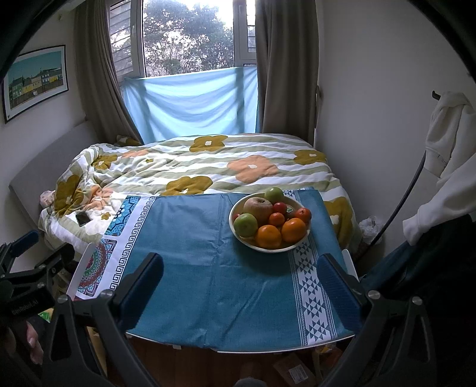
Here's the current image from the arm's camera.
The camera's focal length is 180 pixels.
[request] distance from the bowl at (237, 208) to the white plastic bag at (371, 226)?
(A) 35.3 cm
(B) 75.9 cm
[reply] (B) 75.9 cm
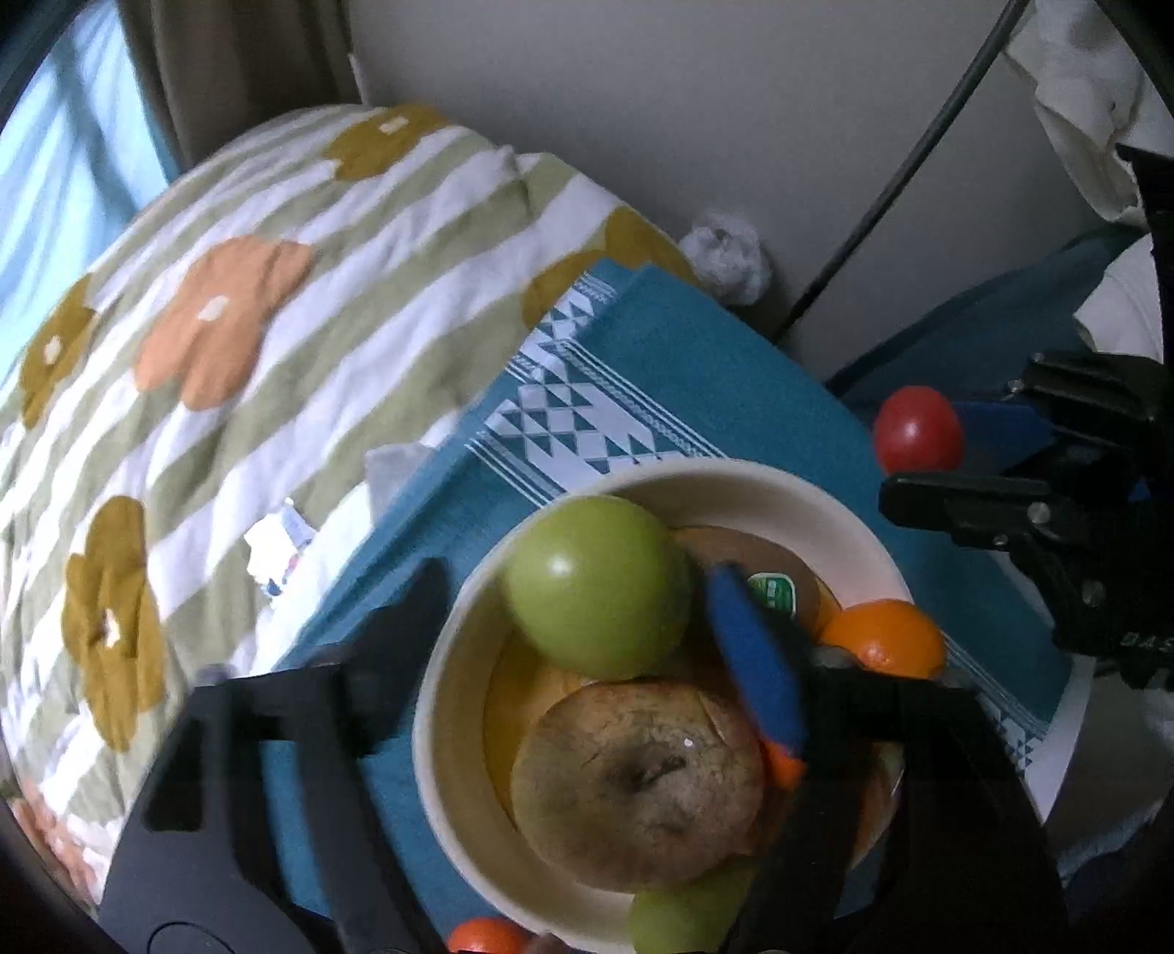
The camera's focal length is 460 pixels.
[request] distance from the yellow bowl at (739, 494) to the blue cloth at (637, 372)?
(A) 16.3 cm
(B) 7.6 cm
(C) 3.6 cm
[reply] (B) 7.6 cm
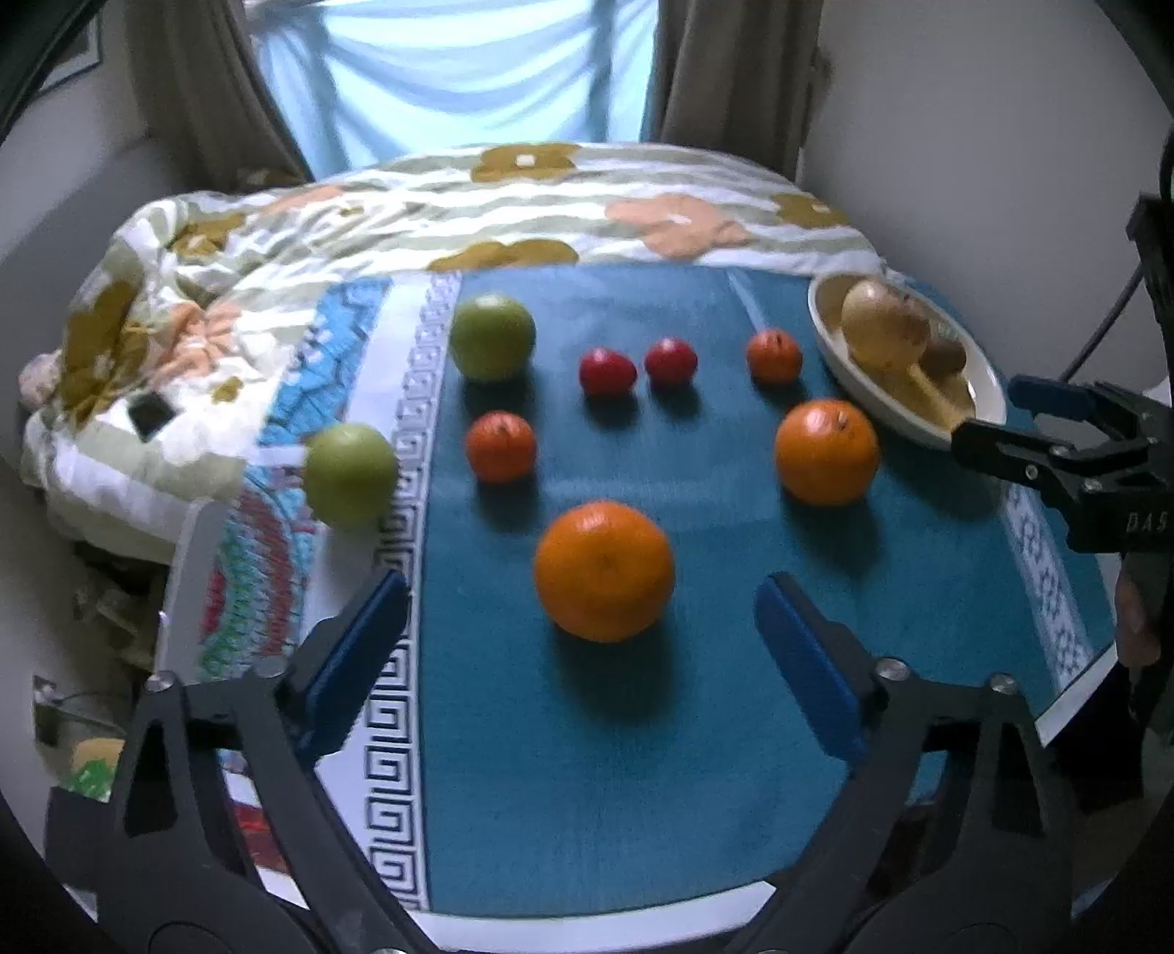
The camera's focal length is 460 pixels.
[request] distance from the blue cloth at (532, 61) to the flowered quilt at (205, 346)?
(A) 431.9 cm
(B) 233.5 cm
(C) 68.2 cm
(D) 126.2 cm
[reply] (D) 126.2 cm
